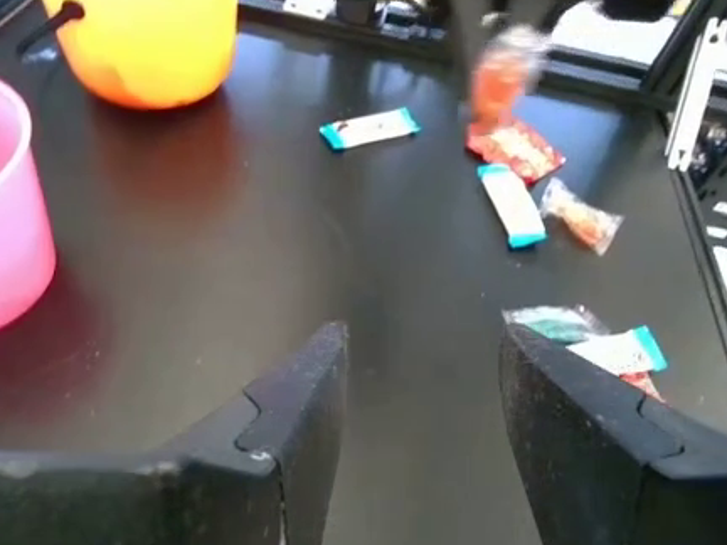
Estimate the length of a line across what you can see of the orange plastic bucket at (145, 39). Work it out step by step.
Actual size ~ 14.1 cm
Edge pixels: (58, 28), (234, 28)
Size in the image = 234 - 58 = 176 px
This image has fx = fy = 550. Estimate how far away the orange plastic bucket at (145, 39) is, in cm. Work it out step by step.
Distance = focal length * actual size / size in the image = 550 * 14.1 / 176 = 44.1 cm
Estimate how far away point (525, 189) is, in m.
0.510
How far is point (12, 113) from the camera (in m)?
0.326
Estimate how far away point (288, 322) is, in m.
0.386
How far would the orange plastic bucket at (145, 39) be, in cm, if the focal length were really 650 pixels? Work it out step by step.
Distance = focal length * actual size / size in the image = 650 * 14.1 / 176 = 52.1 cm
